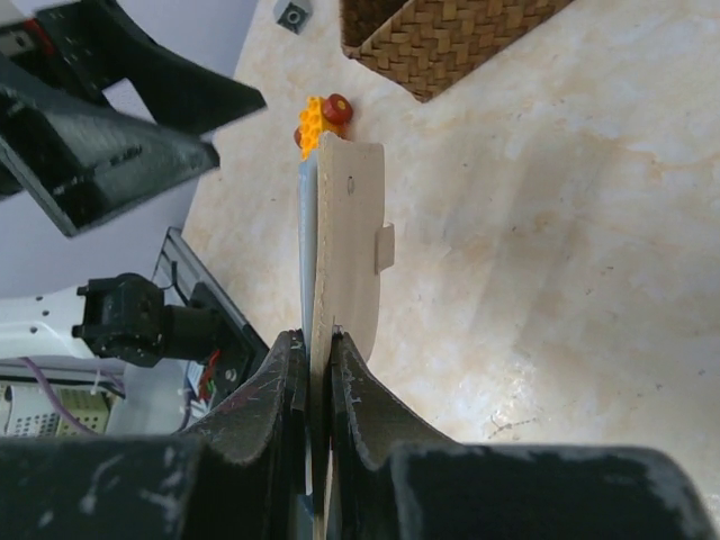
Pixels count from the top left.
The depth at the surface at (333, 224) is 12.7 cm.
Of the surface at (450, 315) and the surface at (396, 146), the one in front from the camera's view is the surface at (450, 315).
The distance separating the surface at (333, 224) and the surface at (396, 146) is roughly 28.8 cm.
Looking through the camera, the surface at (653, 272) is about 23.7 cm away.
The range from the camera to the surface at (492, 240) is 31.1 cm.
Of the surface at (101, 354) and the surface at (207, 105), the more remote from the camera is the surface at (101, 354).
A straight line from the surface at (492, 240) to the surface at (653, 272) would be 9.5 cm long.
